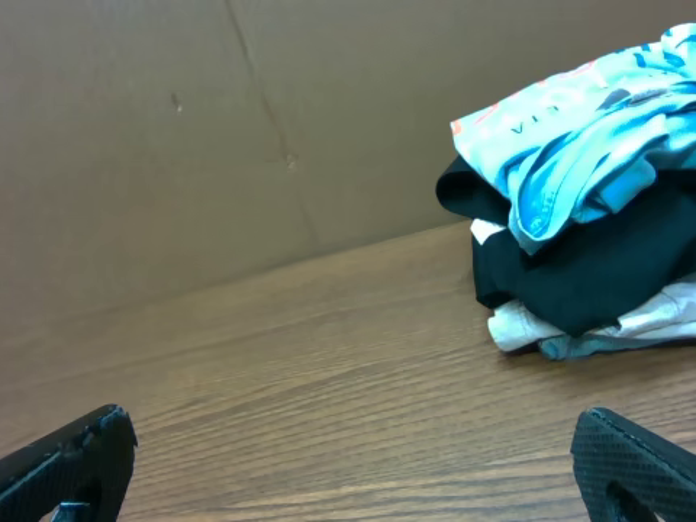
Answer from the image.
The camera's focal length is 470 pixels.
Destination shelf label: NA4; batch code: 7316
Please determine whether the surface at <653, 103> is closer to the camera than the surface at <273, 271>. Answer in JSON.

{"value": true}

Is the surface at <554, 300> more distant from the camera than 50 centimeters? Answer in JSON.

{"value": false}

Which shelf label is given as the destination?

Shelf NA4

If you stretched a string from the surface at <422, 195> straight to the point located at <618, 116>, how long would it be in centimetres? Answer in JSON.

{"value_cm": 32.0}

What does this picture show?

A small stack of folded fabric or clothing sits on a wood-grain surface, with the dark tips of a gripper visible at the bottom corners.

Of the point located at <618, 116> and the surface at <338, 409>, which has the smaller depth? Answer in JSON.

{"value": "point located at <618, 116>"}

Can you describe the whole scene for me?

A pile of loosely folded fabric, with a bright blue patterned piece on top and black and pale pieces beneath, rests at the right side of a brown wood-grain surface. Behind it is a plain brownish wall or panel with a few marks on it. Two dark, textured gripper fingers reach in from the lower corners, and the space between them is empty.

